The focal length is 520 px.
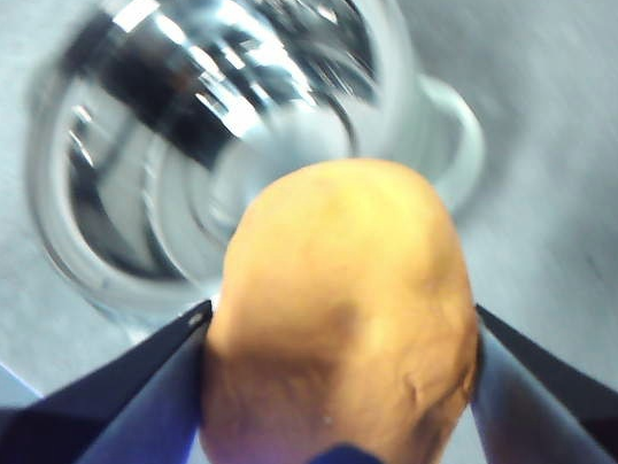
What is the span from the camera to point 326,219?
0.098 m

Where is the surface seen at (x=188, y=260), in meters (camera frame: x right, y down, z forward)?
(-0.082, 0.019, 0.362)

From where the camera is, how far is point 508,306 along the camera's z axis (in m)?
0.326

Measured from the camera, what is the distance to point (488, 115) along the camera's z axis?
14.43 inches

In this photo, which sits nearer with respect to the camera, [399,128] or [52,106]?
[399,128]

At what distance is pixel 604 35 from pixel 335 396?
0.371m

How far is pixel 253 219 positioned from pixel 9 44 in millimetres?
637

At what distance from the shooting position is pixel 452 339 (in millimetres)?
97

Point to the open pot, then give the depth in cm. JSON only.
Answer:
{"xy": [226, 134], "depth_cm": 38.8}

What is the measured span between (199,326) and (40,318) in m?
0.413

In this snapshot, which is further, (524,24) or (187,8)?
(524,24)

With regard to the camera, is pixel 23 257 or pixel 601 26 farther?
pixel 23 257

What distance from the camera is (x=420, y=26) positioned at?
1.346ft

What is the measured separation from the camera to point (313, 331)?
0.304 ft

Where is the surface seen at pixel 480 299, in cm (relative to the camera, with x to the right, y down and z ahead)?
(11.2, 4.4, 33.3)

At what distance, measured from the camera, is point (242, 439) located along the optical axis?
0.098 meters

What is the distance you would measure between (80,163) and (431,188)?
29.2 cm

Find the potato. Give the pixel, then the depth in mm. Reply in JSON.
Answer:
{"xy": [340, 331], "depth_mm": 92}

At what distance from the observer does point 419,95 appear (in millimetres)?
252
